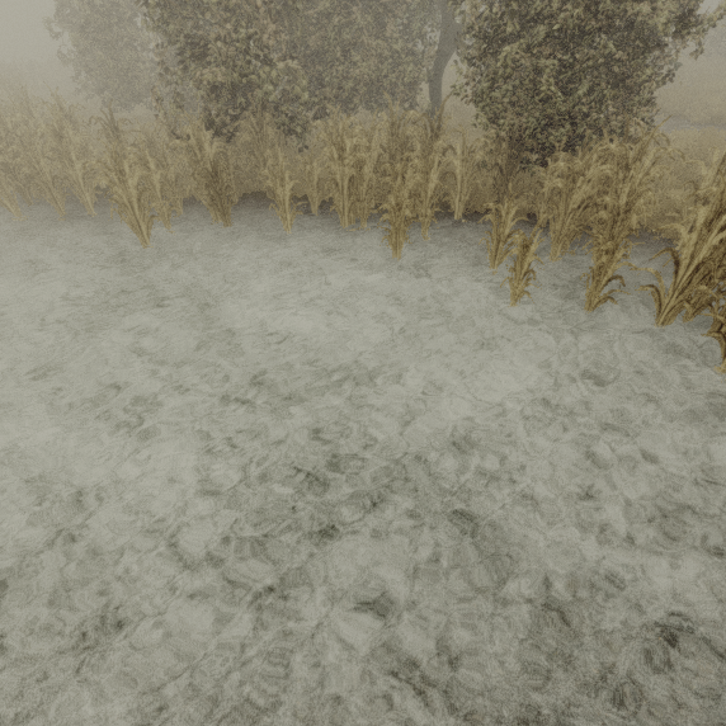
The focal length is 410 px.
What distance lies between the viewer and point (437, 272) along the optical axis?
23.6 feet

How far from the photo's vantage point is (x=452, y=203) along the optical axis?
856 centimetres

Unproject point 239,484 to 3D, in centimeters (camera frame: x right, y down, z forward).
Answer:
(-126, 124, 406)

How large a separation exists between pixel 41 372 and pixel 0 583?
3.06 metres

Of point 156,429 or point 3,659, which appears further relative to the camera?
point 156,429

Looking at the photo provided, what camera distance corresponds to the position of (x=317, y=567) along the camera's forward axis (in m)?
3.40

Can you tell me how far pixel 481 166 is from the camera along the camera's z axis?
9.25 m

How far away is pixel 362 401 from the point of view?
16.1 feet

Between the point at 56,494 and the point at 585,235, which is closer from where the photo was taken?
the point at 56,494

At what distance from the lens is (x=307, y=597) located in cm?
322

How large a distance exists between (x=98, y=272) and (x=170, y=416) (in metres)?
4.56

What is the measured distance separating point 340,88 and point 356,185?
4.09m

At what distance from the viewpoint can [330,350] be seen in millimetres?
5653

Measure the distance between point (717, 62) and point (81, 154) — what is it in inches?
1256

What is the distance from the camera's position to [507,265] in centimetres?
727

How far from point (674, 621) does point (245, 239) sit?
28.1 feet

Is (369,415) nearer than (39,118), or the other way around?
(369,415)

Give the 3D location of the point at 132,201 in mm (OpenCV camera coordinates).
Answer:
(-4441, -3097, 7867)

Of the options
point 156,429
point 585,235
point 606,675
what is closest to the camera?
point 606,675

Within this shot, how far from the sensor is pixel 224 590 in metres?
3.27

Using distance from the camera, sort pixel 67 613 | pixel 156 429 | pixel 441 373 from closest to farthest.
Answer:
pixel 67 613
pixel 156 429
pixel 441 373

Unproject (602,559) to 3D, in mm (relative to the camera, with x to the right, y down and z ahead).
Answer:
(2008, 1655, 3388)

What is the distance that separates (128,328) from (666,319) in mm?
7784
